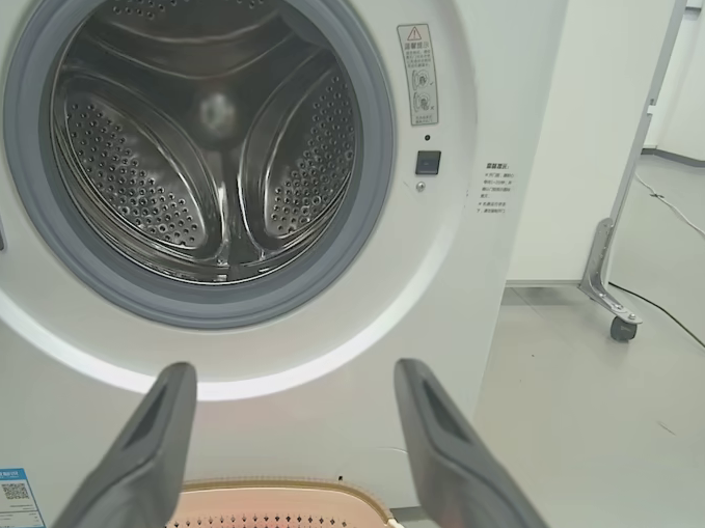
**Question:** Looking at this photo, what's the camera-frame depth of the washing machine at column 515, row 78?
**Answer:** 46.6 cm

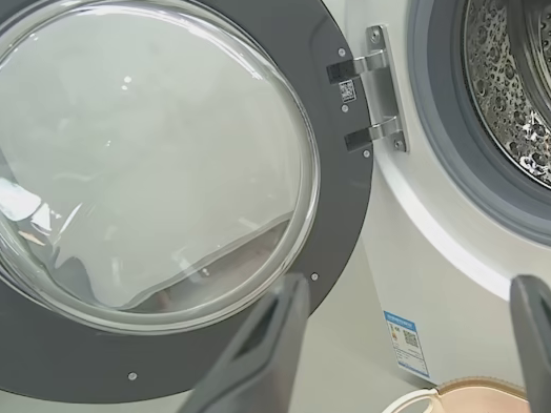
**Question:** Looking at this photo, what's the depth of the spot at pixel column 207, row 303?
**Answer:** 53.1 cm

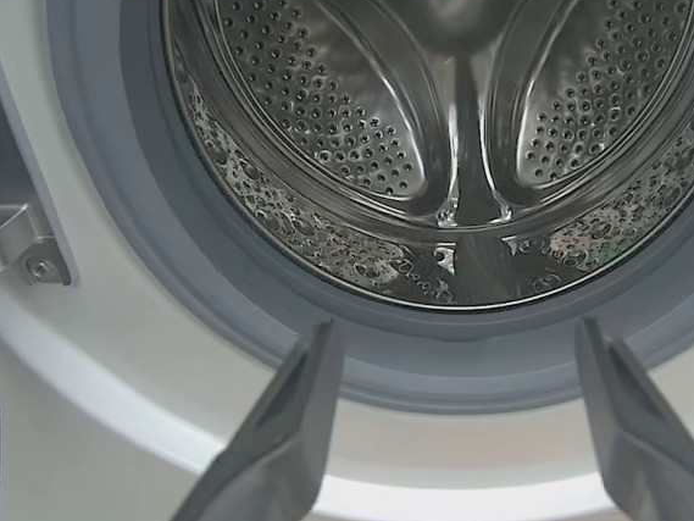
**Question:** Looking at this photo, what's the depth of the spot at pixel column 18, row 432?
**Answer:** 36.3 cm

